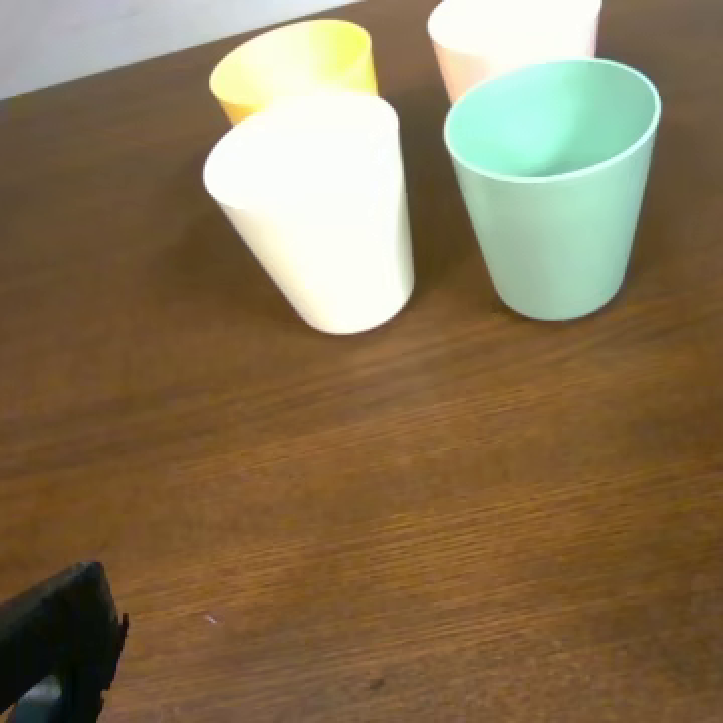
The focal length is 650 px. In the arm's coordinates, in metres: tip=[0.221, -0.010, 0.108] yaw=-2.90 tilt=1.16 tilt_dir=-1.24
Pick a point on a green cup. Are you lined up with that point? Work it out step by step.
Green cup: pixel (551, 129)
Spot straight below the gripper: below the image
Offset right in the image ≈ 0.037 m
Offset up in the image ≈ 0.214 m
Image right, in the arm's axes = (cos(yaw), sin(yaw)) = (cos(-2.90), sin(-2.90)) = (-0.971, -0.239)
Image up, in the arm's axes = (-sin(yaw), cos(yaw)) = (0.239, -0.971)
Move = offset right * image right + offset up * image up = 0.037 * (-0.971, -0.239) + 0.214 * (0.239, -0.971) = (0.015, -0.217) m
Goal = tip + move = (0.221, -0.010) + (0.015, -0.217) = (0.236, -0.227) m
Distance to move = sqrt(0.015^2 + (-0.217)^2) = 0.218 m
Lined up (within 0.02 m)? 0.218 >= 0.02, so no
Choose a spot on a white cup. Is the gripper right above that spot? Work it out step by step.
White cup: pixel (302, 173)
Spot straight below the gripper: below the image
Offset right in the image ≈ -0.070 m
Offset up in the image ≈ 0.208 m
Image right, in the arm's axes = (cos(yaw), sin(yaw)) = (cos(-2.90), sin(-2.90)) = (-0.971, -0.239)
Image up, in the arm's axes = (-sin(yaw), cos(yaw)) = (0.239, -0.971)
Move = offset right * image right + offset up * image up = -0.070 * (-0.971, -0.239) + 0.208 * (0.239, -0.971) = (0.118, -0.185) m
Goal = tip + move = (0.221, -0.010) + (0.118, -0.185) = (0.339, -0.195) m
Distance to move = sqrt(0.118^2 + (-0.185)^2) = 0.219 m
Lined up (within 0.02 m)? 0.219 >= 0.02, so no
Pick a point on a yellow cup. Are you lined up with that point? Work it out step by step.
Yellow cup: pixel (310, 57)
Spot straight below the gripper: below the image
Offset right in the image ≈ -0.074 m
Offset up in the image ≈ 0.293 m
Image right, in the arm's axes = (cos(yaw), sin(yaw)) = (cos(-2.90), sin(-2.90)) = (-0.971, -0.239)
Image up, in the arm's axes = (-sin(yaw), cos(yaw)) = (0.239, -0.971)
Move = offset right * image right + offset up * image up = -0.074 * (-0.971, -0.239) + 0.293 * (0.239, -0.971) = (0.142, -0.267) m
Goal = tip + move = (0.221, -0.010) + (0.142, -0.267) = (0.363, -0.277) m
Distance to move = sqrt(0.142^2 + (-0.267)^2) = 0.302 m
Lined up (within 0.02 m)? 0.302 >= 0.02, so no
